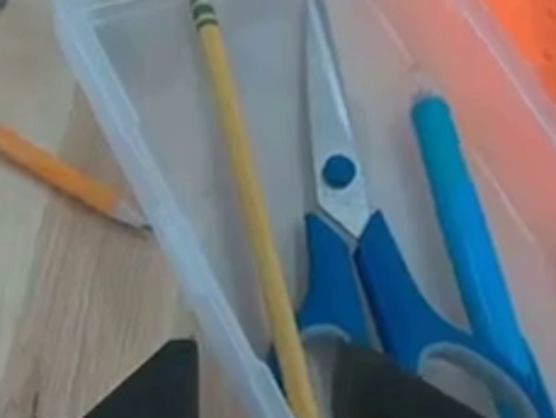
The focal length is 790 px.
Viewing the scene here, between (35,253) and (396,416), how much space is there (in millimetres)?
161

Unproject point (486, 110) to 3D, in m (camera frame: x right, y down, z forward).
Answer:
(0.070, -0.033, 0.278)

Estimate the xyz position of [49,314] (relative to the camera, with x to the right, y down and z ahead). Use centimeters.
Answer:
(-6.4, 2.9, 21.5)

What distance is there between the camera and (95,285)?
0.224 metres

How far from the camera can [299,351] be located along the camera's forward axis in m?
0.217

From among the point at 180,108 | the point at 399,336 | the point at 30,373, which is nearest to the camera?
the point at 30,373

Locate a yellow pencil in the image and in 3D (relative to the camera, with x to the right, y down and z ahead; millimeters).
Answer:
(246, 207), at (-10, 0, 237)

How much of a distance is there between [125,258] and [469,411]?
6.31 inches

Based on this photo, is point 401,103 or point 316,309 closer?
point 316,309

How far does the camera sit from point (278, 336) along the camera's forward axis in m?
0.219

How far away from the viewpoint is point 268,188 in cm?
25.6

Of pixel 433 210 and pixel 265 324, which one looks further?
pixel 433 210

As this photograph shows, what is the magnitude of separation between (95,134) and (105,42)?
33 millimetres

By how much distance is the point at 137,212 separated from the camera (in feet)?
0.777

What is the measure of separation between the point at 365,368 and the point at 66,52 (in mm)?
168

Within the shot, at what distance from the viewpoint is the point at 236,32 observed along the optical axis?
0.919ft

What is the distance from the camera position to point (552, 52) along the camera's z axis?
13.15 inches

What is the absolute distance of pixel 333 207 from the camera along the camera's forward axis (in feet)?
0.824

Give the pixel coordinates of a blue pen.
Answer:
[455, 232]
